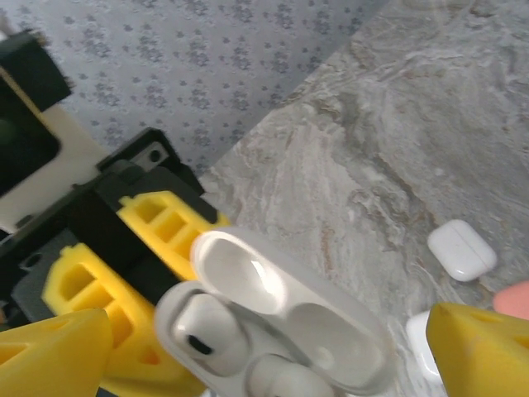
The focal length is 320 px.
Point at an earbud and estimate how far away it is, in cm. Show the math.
Location: (207, 330)
Edge pixels: (181, 311), (246, 359)
Size in pixels = sqrt((246 - 181)**2 + (359 - 311)**2) = 81 px
Physical size ~ 2.1 cm
Distance = focal length * physical size / size in pixels = 320 * 2.1 / 81 = 8.3 cm
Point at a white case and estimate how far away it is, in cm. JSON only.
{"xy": [294, 316], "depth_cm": 8.1}
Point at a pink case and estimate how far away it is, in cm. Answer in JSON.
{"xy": [511, 301], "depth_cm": 26.6}
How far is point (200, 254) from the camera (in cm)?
9.0
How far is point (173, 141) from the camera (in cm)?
69.4
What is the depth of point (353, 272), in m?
0.382
